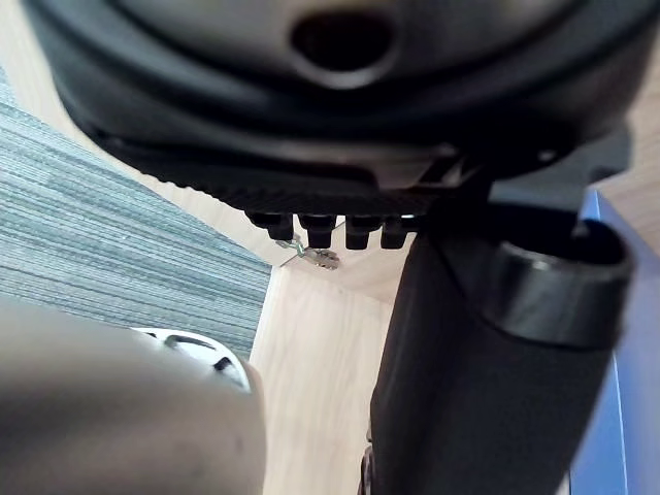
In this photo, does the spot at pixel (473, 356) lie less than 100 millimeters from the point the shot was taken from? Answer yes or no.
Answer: Yes.
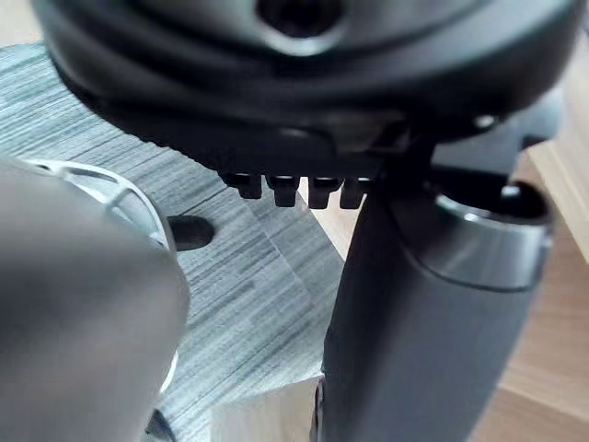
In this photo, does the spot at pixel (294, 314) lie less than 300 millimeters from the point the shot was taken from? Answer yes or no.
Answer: No.
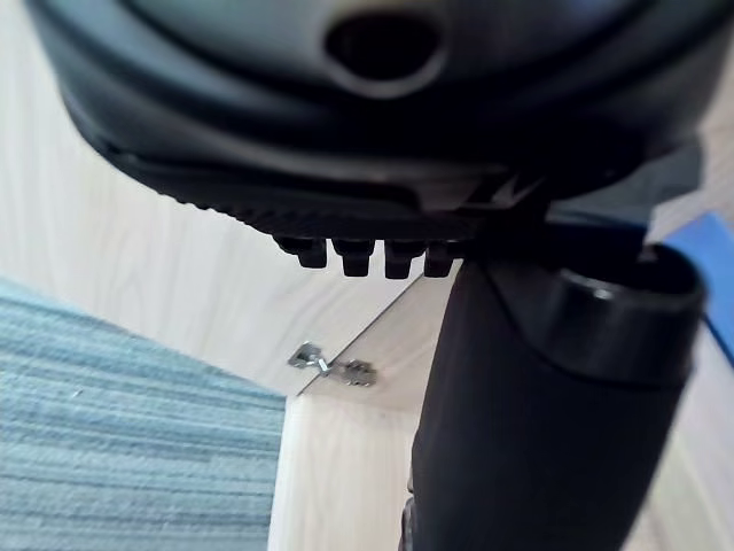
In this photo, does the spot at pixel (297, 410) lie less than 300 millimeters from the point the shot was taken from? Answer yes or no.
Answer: No.
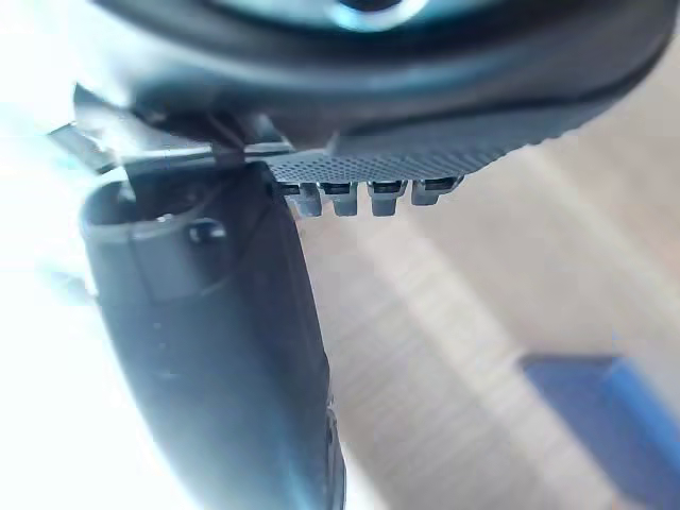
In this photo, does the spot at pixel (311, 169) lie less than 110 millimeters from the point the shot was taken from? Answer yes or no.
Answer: Yes.
